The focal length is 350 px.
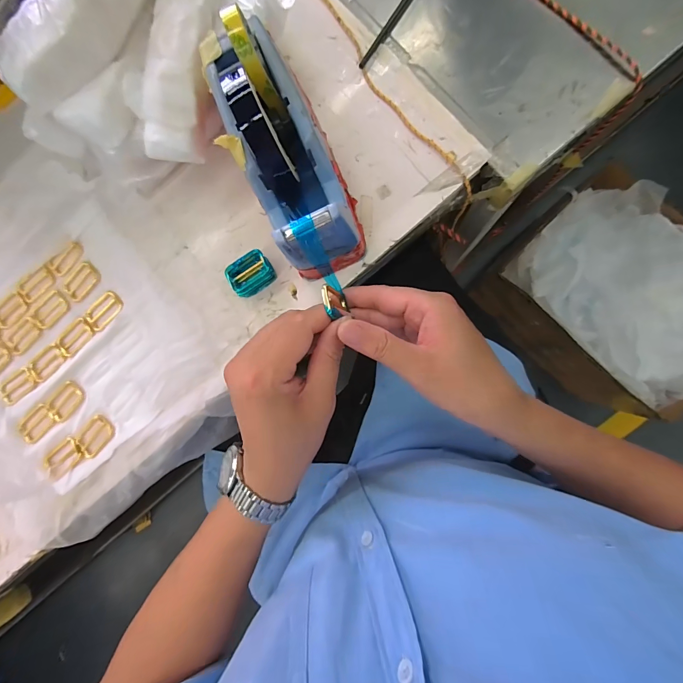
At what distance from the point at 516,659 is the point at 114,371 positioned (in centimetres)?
41.8

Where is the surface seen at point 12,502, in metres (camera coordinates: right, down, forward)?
(-0.376, 0.183, 0.406)

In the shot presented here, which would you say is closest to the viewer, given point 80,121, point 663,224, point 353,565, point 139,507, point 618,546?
point 618,546

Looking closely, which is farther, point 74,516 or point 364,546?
point 74,516

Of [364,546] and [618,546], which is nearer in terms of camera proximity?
[618,546]

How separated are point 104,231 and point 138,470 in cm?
26.3

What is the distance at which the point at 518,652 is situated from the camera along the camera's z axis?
0.184 meters

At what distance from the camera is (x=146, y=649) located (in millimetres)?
289

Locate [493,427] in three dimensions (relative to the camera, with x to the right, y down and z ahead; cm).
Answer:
(10.6, 5.9, 24.3)

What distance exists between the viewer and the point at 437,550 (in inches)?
9.73

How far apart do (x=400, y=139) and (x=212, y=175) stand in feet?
0.677

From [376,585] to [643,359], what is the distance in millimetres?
675

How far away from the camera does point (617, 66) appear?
297 mm

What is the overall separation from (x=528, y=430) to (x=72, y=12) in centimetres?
46.9

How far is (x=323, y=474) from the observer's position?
0.444m

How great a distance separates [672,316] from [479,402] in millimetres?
644

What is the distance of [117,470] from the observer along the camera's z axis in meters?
0.390

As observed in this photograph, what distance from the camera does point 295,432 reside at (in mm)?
249

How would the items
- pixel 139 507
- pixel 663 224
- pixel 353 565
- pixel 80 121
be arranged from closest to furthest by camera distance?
pixel 353 565
pixel 80 121
pixel 663 224
pixel 139 507

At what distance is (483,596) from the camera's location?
21.2 centimetres

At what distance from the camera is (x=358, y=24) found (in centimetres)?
33.9

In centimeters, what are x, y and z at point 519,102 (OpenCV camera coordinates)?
(16.7, -22.5, 31.6)

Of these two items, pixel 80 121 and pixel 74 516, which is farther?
pixel 74 516
